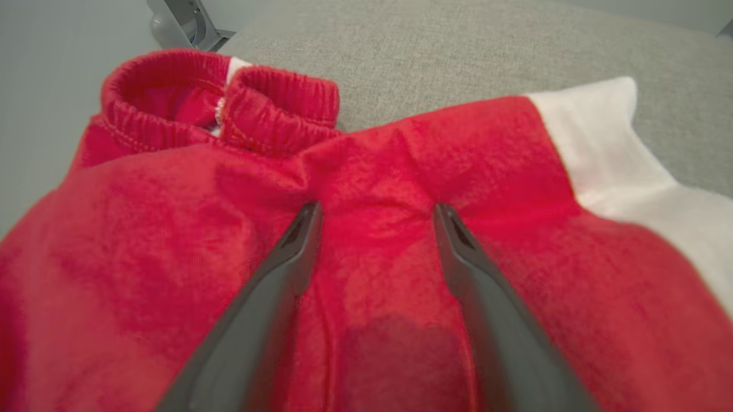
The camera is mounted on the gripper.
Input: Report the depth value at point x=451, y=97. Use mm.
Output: 140 mm
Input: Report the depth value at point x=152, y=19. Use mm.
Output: 396 mm
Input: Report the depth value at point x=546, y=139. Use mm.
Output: 94 mm
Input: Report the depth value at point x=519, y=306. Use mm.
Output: 65 mm
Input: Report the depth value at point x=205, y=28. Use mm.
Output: 653 mm
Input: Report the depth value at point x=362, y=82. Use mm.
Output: 154 mm
